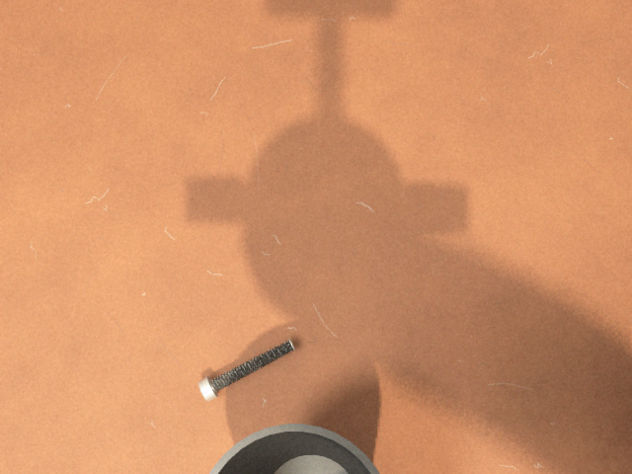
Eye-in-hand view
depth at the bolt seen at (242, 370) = 33 centimetres
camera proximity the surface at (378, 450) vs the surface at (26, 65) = the surface at (378, 450)
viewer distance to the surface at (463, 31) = 39 centimetres
